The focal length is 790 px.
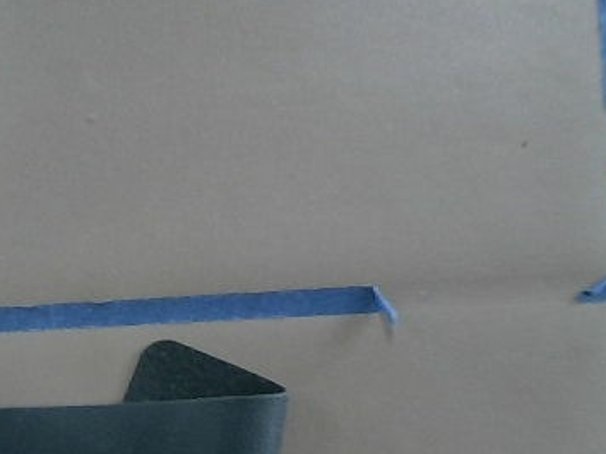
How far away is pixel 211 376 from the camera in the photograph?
28.5cm

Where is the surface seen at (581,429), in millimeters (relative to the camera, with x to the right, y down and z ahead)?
(95, 69, 273)

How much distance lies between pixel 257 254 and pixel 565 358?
0.114 meters

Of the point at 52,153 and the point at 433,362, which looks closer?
the point at 433,362

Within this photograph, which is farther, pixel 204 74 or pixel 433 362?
pixel 204 74

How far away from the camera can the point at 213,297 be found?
0.953 feet

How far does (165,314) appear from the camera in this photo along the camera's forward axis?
0.291 metres

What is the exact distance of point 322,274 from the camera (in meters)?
0.288

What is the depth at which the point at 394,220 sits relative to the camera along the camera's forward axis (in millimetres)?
289

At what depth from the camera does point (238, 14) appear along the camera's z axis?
0.307 m

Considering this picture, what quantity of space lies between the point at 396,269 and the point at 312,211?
0.037 meters

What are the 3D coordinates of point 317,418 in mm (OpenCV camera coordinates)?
(5, 69, 280)

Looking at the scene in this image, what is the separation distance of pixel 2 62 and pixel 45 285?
0.091m

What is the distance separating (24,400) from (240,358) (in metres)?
0.084

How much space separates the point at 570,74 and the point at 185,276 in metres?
0.157

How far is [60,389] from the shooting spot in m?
0.290

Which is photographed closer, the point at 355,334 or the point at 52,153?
the point at 355,334

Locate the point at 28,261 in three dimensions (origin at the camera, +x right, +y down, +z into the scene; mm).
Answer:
(-105, 13, 299)

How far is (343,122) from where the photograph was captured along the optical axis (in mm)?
297

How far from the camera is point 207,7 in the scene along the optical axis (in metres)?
0.309

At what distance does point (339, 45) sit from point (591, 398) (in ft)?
0.508
